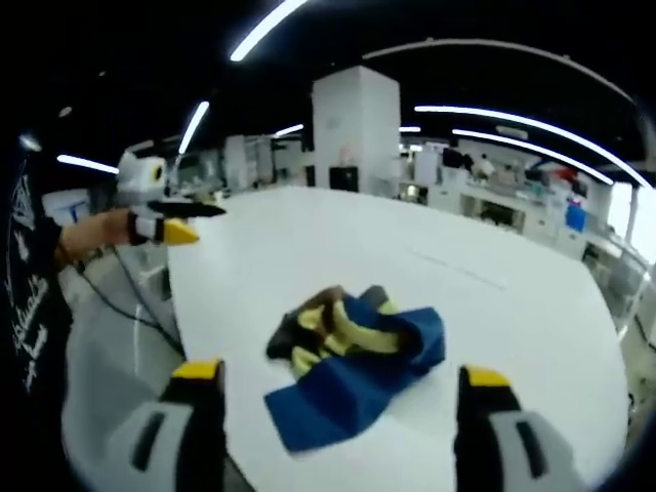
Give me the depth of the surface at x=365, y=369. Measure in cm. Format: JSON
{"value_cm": 22.3}
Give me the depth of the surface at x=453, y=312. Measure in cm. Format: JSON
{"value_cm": 34.6}
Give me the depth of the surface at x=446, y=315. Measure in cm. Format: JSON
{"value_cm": 34.1}
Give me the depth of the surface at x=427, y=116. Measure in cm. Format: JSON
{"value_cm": 452.3}
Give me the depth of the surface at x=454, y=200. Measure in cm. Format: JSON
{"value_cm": 204.1}
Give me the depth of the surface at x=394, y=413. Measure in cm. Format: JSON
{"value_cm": 19.6}
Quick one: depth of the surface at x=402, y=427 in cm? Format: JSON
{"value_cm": 17.8}
